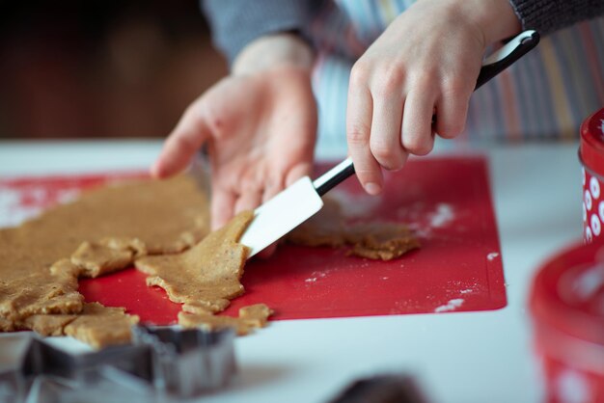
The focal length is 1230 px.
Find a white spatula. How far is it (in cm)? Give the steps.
Position in the image: (312, 193)
Endpoints: (242, 242), (537, 34)
Size in the image = √((537 - 242)² + (242 - 34)²) = 361 px
Actual size ≈ 23.2 cm
Distance from the camera = focal length × actual size / size in the image = 1230 × 23.2 / 361 = 79.0 cm
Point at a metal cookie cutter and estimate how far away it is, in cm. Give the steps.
Position in the image: (189, 358)
Endpoints: (134, 342), (235, 368)
Size in the image = √((235 - 134)² + (368 - 342)²) = 104 px
Actual size ≈ 5.6 cm
Distance from the camera = focal length × actual size / size in the image = 1230 × 5.6 / 104 = 66.2 cm
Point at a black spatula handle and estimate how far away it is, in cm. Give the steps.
Position in the image: (484, 75)
Endpoints: (316, 189), (538, 35)
Size in the image = √((538 - 316)² + (189 - 35)²) = 270 px
Actual size ≈ 16.6 cm
Distance from the camera = focal length × actual size / size in the image = 1230 × 16.6 / 270 = 75.6 cm
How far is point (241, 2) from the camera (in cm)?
102.2
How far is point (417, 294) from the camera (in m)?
0.75
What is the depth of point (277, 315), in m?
0.74
